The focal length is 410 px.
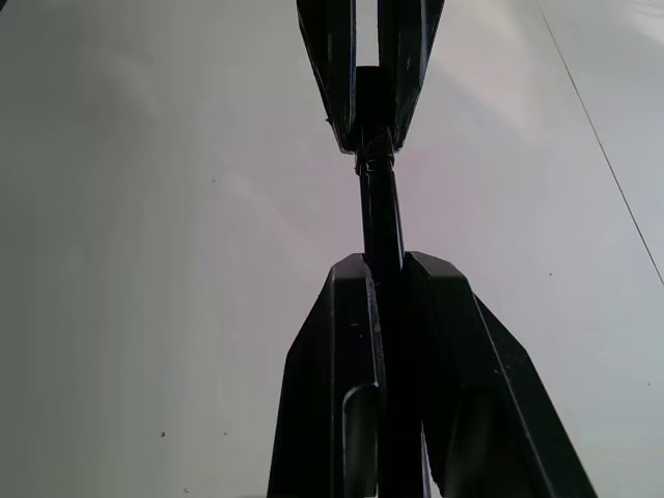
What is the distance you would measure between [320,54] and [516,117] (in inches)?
8.89

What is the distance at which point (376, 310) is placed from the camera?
72 millimetres

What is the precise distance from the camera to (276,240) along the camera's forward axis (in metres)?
0.20

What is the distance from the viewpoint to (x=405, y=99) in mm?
101

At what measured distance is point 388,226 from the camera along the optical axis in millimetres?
94

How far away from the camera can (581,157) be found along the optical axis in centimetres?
27.0

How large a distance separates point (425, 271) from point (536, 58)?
1.084 feet

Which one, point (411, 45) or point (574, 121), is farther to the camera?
point (574, 121)

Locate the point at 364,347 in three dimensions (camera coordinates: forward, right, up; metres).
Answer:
(0.064, 0.006, -0.015)

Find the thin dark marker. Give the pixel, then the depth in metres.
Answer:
(380,206), 0.096 metres

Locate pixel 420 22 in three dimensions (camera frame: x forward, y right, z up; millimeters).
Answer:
(103, 24, 57)

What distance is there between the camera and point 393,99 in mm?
102

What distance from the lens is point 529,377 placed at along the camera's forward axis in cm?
6.1

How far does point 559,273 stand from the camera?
0.707 ft

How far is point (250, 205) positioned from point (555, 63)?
0.28 m

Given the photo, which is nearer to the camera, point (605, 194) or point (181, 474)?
point (181, 474)

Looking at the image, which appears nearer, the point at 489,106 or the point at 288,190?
the point at 288,190

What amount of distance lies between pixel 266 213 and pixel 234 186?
0.075ft
